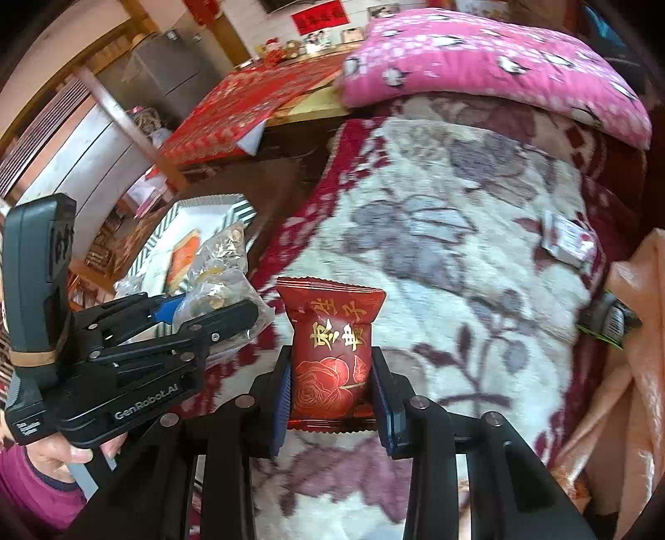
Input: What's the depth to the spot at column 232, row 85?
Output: 114.3 centimetres.
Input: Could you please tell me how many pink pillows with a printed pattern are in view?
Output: One pink pillow
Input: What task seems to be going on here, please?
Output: Picking up small packaged items
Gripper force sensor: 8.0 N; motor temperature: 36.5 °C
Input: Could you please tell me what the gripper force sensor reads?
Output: The gripper force sensor reads 8.0 N.
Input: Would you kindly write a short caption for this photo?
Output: A gripper holds a shiny packet above a floral bedspread in a cluttered room.
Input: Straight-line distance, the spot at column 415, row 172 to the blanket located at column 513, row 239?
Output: 14.7 centimetres.
